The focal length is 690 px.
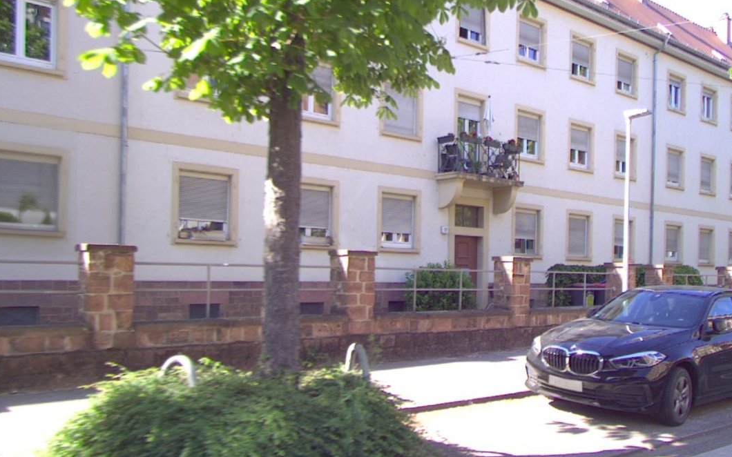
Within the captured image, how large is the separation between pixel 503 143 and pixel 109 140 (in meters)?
11.1

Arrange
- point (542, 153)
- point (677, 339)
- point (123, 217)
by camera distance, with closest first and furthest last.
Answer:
point (677, 339)
point (123, 217)
point (542, 153)

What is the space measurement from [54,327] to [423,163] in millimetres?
12677

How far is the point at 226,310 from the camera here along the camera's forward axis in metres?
15.6

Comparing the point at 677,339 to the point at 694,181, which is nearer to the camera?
the point at 677,339

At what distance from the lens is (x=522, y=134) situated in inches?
859

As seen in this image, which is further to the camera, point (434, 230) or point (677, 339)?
point (434, 230)

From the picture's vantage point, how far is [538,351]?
780 cm

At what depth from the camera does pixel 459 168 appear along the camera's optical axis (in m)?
19.2

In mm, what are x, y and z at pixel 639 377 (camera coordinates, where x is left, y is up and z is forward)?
(-2798, -1463, 6740)

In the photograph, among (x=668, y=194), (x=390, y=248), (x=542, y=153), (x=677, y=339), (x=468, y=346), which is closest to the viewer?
(x=677, y=339)

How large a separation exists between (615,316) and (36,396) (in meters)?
6.62

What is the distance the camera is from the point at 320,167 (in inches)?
676

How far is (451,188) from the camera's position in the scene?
62.4ft

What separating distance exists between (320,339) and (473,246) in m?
11.3

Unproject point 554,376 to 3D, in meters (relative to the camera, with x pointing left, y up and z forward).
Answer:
(-2.09, -1.58, 7.39)

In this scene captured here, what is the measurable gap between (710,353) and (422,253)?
39.4 feet

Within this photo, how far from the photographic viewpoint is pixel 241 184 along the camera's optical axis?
16.0 m

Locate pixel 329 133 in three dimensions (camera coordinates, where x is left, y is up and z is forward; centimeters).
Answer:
(89, 226, 1738)

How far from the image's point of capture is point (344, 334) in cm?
1019

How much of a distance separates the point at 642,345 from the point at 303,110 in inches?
166

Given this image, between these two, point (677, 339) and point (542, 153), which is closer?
point (677, 339)

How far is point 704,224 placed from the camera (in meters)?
28.3
